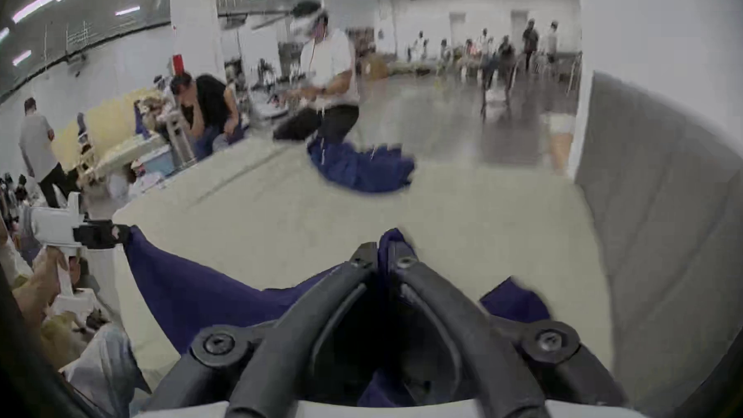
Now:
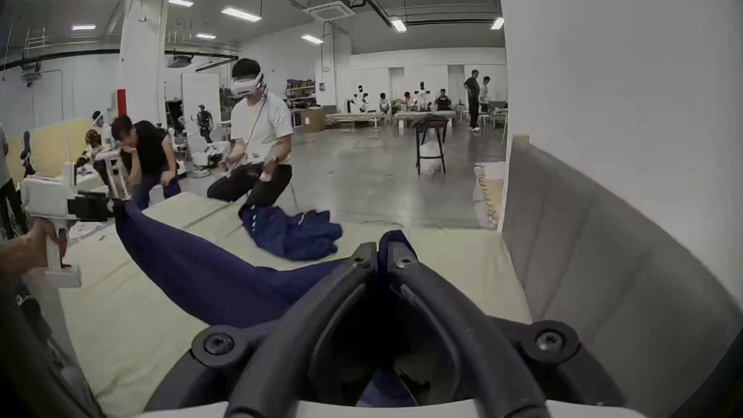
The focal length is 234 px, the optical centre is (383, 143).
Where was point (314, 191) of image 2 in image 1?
[378, 136]
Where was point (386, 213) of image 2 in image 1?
[451, 158]
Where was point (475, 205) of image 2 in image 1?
[542, 156]
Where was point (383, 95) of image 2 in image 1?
[444, 42]
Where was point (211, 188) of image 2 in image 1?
[276, 130]
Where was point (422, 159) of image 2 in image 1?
[488, 105]
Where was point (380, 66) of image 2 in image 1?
[440, 12]
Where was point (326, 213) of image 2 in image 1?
[397, 150]
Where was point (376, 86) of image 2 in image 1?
[437, 32]
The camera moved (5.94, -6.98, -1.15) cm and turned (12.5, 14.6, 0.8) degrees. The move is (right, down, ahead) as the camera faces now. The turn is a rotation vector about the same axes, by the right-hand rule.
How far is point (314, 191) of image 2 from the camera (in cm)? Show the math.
In image 1: (378, 136)
Lens distortion: small
With the camera's turn undone = (378, 136) rotated by (-12.5, -14.6, -0.8) degrees = (316, 189)
Parallax in x = 316 - 314 = 2 px, too small to triangulate
Depth ~ 267.4 cm
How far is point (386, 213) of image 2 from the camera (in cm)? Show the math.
In image 1: (451, 158)
Lens distortion: small
With the camera's turn undone = (451, 158) rotated by (-12.5, -14.6, -0.8) degrees = (391, 209)
Parallax in x = 391 - 386 = 5 px, too small to triangulate
Depth ~ 207.3 cm
